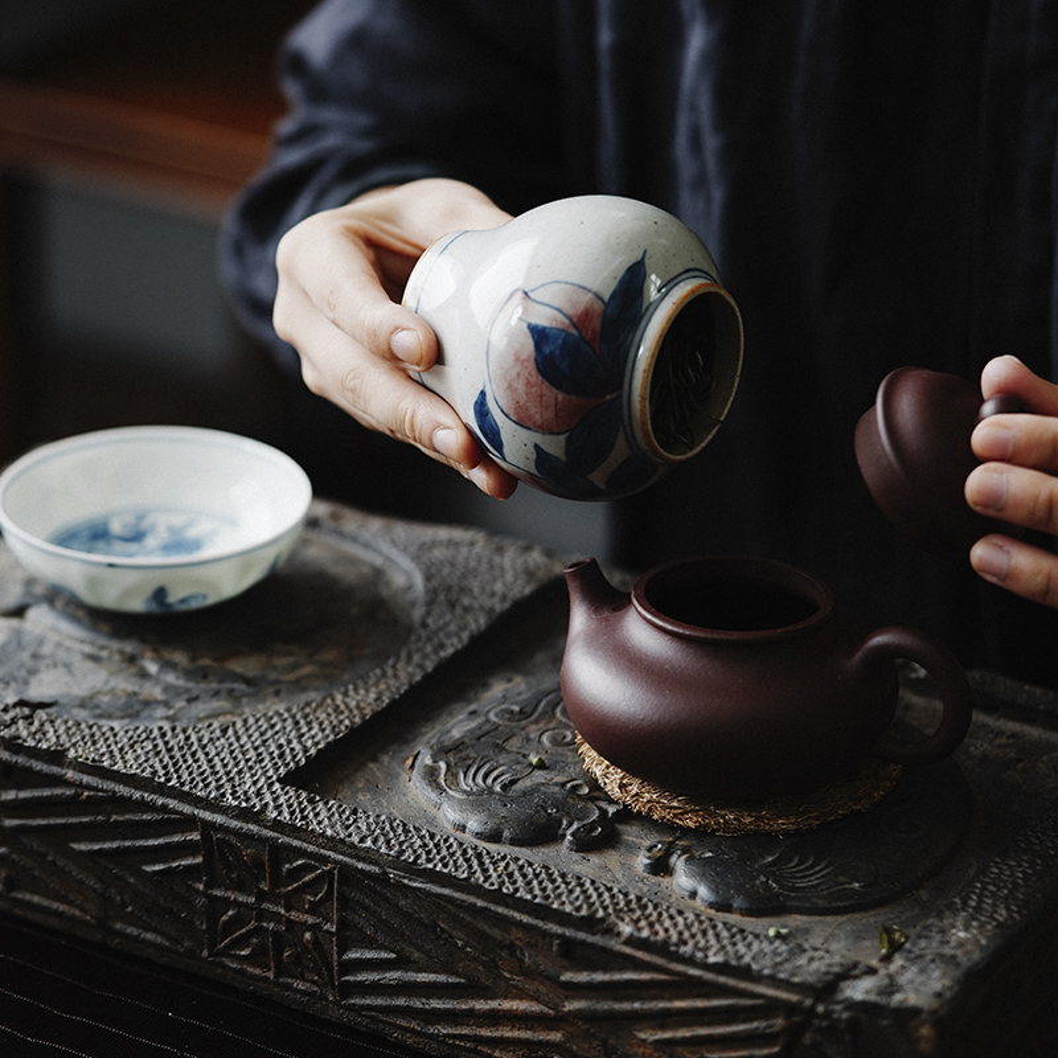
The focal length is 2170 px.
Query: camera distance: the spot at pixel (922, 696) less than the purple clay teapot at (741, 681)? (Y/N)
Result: N
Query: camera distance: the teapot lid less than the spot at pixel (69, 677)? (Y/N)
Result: Y
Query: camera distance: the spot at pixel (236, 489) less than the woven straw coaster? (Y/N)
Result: N
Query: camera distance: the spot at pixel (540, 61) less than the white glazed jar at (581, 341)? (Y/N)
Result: N
